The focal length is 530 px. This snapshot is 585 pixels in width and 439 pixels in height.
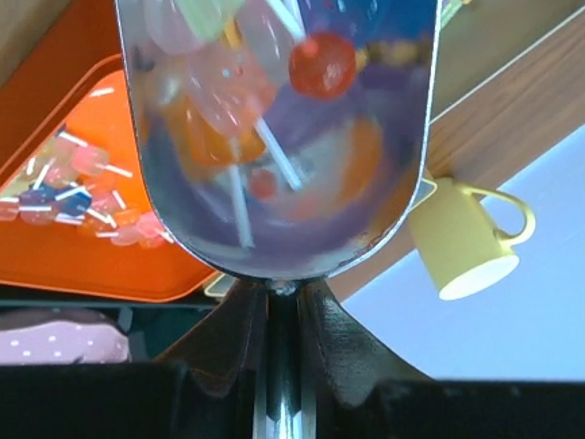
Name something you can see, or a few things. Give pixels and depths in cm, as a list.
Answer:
- metal scoop (276, 69): 10.6 cm

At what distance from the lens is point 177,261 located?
0.45m

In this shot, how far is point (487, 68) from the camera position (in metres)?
0.32

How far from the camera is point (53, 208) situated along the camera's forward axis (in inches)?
13.94

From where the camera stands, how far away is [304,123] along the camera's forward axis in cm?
10.9

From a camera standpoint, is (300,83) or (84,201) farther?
(84,201)

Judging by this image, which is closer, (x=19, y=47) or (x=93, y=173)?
(x=19, y=47)

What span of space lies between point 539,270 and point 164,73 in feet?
1.83

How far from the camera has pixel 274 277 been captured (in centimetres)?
11.5

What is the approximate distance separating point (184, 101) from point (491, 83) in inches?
14.84

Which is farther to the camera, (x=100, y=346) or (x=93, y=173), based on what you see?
(x=100, y=346)

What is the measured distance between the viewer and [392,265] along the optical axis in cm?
70.2

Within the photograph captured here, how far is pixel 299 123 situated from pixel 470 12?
270mm

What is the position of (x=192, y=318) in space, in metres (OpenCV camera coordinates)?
(-0.098, 0.096, 0.523)

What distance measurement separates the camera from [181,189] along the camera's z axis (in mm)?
112

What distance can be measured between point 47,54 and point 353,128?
0.654ft

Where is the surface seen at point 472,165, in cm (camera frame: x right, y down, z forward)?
(18.1, -5.5, 53.6)

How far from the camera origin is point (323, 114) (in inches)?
4.28
